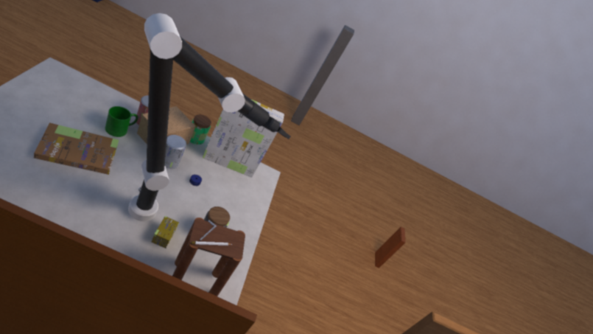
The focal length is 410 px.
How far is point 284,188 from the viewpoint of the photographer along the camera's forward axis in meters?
2.917

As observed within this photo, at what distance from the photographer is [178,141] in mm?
1445

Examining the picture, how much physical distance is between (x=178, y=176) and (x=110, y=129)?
29.5cm

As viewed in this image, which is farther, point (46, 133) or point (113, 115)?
point (113, 115)

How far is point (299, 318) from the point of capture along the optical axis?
222.4 cm

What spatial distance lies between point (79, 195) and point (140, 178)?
0.209 metres

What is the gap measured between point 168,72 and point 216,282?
0.595 metres

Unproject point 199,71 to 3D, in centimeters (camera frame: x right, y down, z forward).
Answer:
(-23.8, -23.1, 98.7)

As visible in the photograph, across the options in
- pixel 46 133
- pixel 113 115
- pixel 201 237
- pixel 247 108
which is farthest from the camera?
pixel 113 115

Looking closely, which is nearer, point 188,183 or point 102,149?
point 102,149

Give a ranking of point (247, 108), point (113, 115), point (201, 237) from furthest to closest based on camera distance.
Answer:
point (113, 115)
point (247, 108)
point (201, 237)

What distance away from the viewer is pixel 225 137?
1.534 meters

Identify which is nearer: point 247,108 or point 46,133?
point 247,108

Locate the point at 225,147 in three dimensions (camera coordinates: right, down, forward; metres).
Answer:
(-0.276, -0.076, 1.563)

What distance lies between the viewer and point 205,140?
1687 mm

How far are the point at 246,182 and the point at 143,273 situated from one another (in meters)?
0.741

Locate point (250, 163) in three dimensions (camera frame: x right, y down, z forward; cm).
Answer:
(-18.4, -1.5, 160.6)

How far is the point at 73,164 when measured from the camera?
1297 millimetres

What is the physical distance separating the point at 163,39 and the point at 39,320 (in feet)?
2.892

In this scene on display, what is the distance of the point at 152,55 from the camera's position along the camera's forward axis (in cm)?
89.7

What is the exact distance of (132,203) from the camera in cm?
126.8

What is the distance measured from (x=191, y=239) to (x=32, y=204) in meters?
0.501

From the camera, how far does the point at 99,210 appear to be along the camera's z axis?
123.8cm
